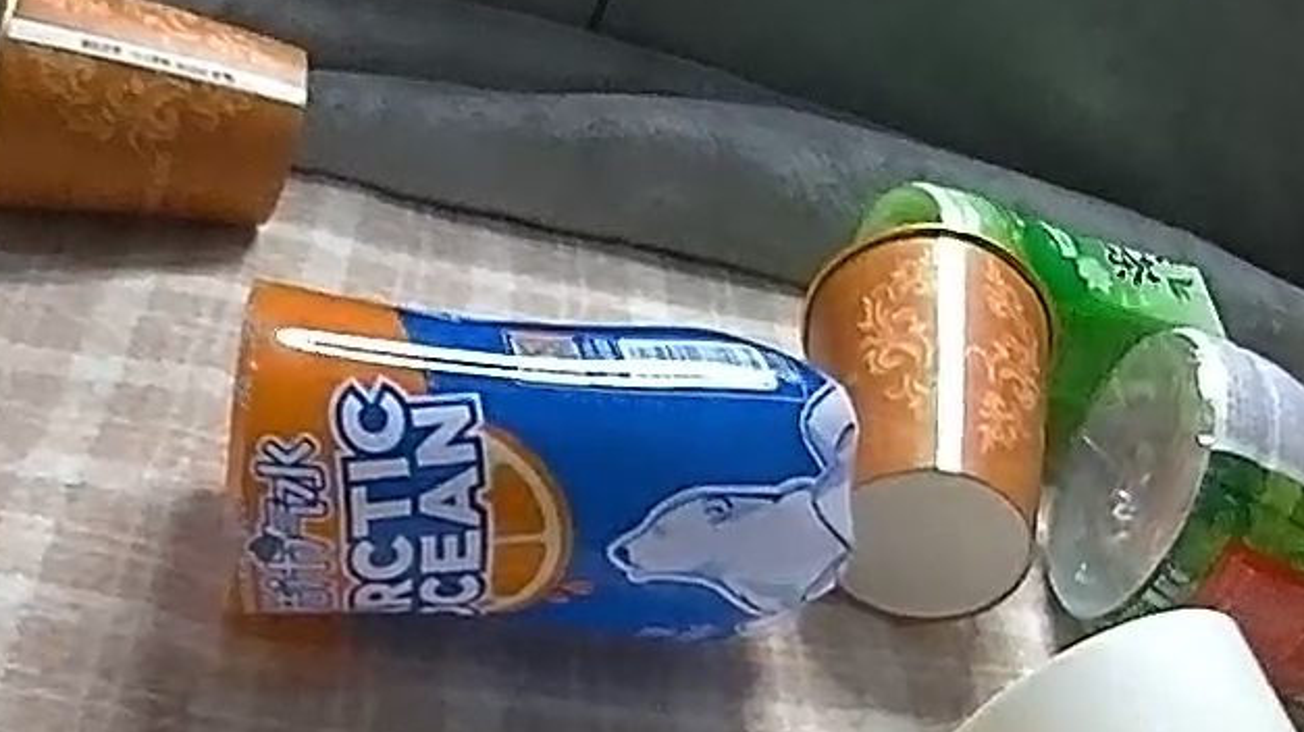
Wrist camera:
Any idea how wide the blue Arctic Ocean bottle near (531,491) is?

About 5.6 cm.

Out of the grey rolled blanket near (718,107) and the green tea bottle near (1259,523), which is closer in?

The green tea bottle, it seems.

